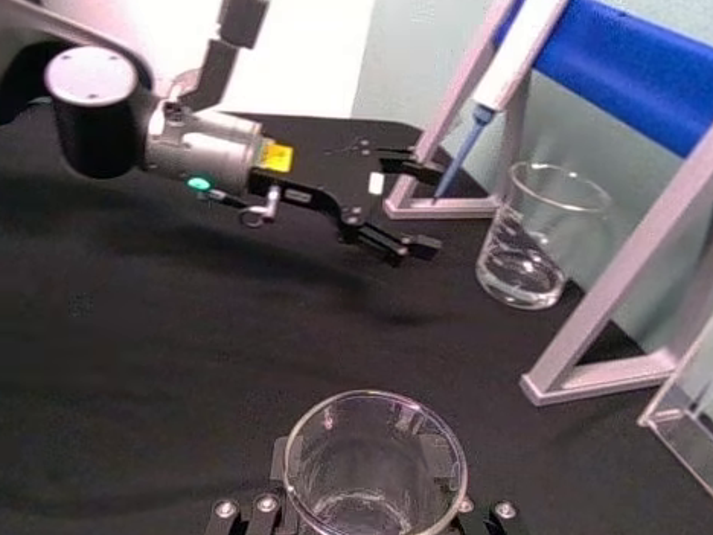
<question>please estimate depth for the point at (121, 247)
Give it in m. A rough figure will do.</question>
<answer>0.53m.</answer>
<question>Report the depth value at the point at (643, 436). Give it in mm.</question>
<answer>473mm.</answer>
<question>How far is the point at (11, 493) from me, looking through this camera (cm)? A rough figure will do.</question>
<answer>33cm.</answer>
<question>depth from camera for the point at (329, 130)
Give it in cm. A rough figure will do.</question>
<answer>83cm.</answer>
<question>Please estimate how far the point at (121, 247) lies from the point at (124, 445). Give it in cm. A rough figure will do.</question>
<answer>22cm.</answer>
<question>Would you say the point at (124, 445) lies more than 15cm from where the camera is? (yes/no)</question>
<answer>Yes.</answer>
